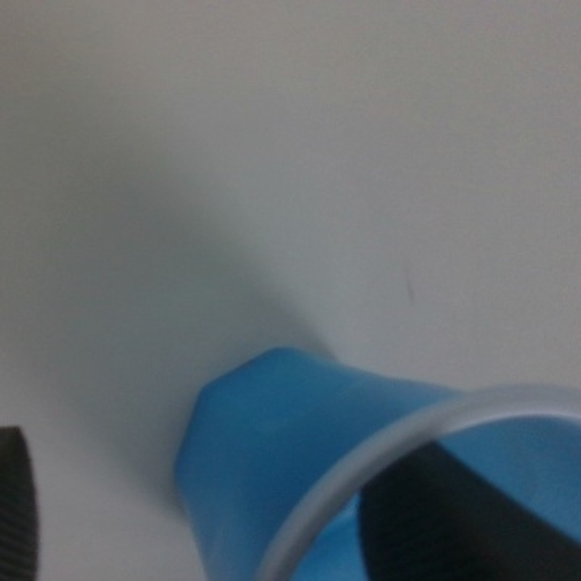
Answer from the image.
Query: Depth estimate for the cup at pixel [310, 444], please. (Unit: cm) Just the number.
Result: 13.2
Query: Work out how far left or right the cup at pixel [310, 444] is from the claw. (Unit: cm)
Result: right by 1.8
